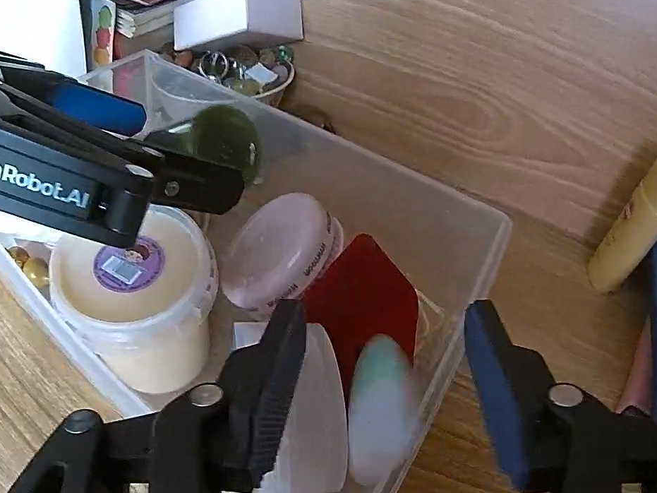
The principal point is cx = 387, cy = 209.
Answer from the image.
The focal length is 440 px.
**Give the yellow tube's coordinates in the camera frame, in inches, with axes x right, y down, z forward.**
(6.4, 0.7, 9.6)

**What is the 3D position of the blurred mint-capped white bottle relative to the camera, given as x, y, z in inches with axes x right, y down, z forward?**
(0.0, 2.4, 4.8)

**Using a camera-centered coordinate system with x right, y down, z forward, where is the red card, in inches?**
(-0.1, 1.6, 7.1)

